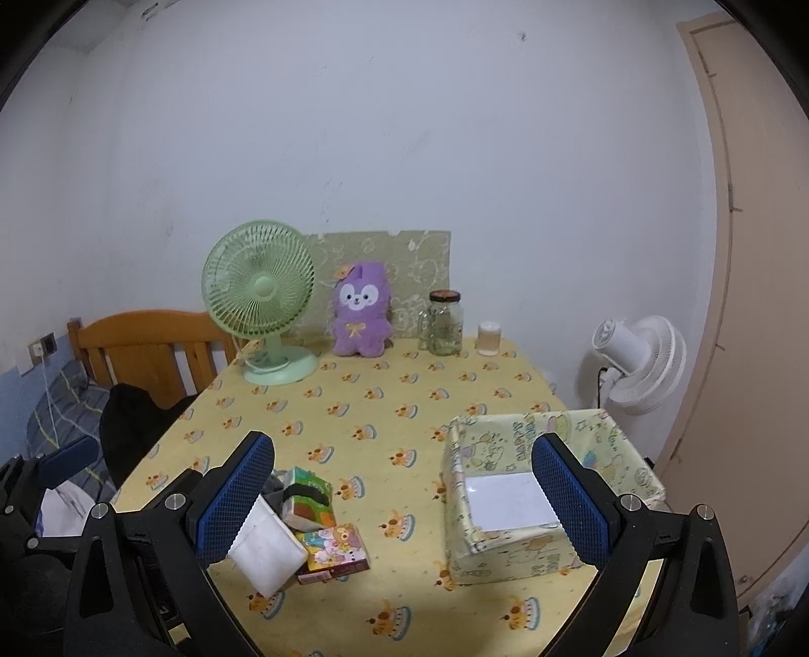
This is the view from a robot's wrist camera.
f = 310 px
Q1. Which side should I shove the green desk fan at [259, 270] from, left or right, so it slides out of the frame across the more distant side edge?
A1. Left.

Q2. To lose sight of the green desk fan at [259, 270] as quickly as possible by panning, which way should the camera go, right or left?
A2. Right.

